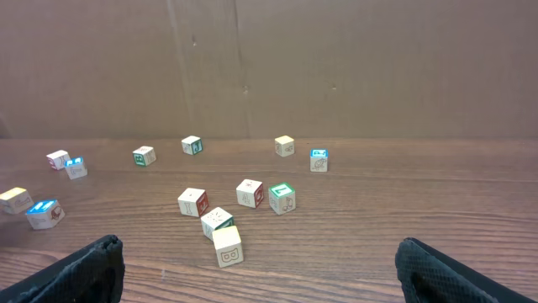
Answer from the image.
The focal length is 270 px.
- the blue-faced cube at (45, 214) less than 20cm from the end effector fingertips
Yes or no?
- No.
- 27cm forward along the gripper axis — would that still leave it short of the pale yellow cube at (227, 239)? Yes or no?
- No.
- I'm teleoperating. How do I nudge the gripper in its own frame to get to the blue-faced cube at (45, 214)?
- 323mm to the left / 176mm down / 244mm forward.
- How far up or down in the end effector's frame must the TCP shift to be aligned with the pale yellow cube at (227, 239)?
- 152mm down.
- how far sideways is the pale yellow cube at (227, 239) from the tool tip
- 46mm to the left.
